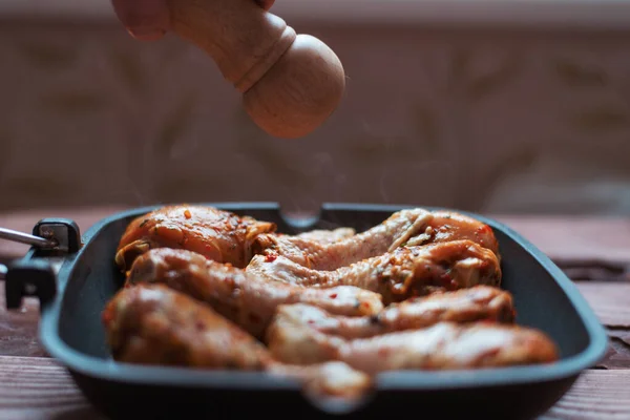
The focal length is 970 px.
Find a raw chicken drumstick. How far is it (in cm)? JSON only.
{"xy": [410, 345], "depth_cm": 46.2}
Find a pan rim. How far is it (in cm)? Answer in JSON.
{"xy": [274, 382], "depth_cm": 41.0}
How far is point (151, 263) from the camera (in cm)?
53.0
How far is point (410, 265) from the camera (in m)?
0.572
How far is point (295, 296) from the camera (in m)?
0.525
